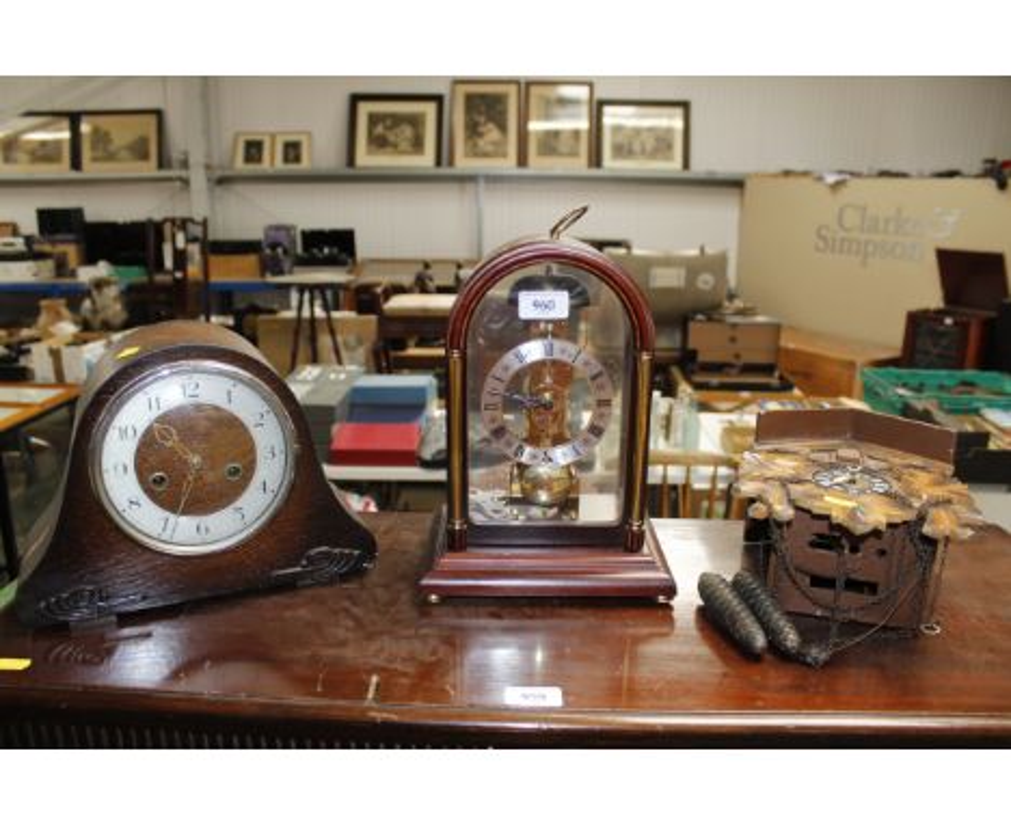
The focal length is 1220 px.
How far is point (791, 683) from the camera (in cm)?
84.2
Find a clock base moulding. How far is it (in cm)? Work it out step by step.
Position in the image: (547, 571)
Edges: (433, 566), (672, 577)
Size in pixels = sqrt((672 - 433)^2 + (577 - 566)^2) = 239 px
Actual size: about 18.6 cm
Depth = focal length * actual size / size in pixels = 1220 * 18.6 / 239 = 94.9 cm
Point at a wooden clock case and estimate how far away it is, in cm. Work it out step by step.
Position in the image: (547, 545)
Edges: (547, 592), (551, 238)
Size in pixels = sqrt((551 - 547)^2 + (592 - 238)^2) = 354 px
Actual size: about 27.5 cm
Depth = focal length * actual size / size in pixels = 1220 * 27.5 / 354 = 94.8 cm
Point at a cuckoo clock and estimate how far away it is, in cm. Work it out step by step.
Position in the image: (854, 512)
Edges: (759, 422), (936, 592)
Size in pixels = sqrt((936 - 759)^2 + (592 - 422)^2) = 245 px
Actual size: about 18.0 cm
Depth = focal length * actual size / size in pixels = 1220 * 18.0 / 245 = 89.6 cm
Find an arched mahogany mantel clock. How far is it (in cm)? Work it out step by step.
Position in the image: (547, 428)
Edges: (543, 592), (560, 221)
Size in pixels = sqrt((560 - 543)^2 + (592 - 221)^2) = 371 px
Actual size: about 29.4 cm
Depth = focal length * actual size / size in pixels = 1220 * 29.4 / 371 = 96.7 cm
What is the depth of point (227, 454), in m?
0.924
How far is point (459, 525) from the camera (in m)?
0.960
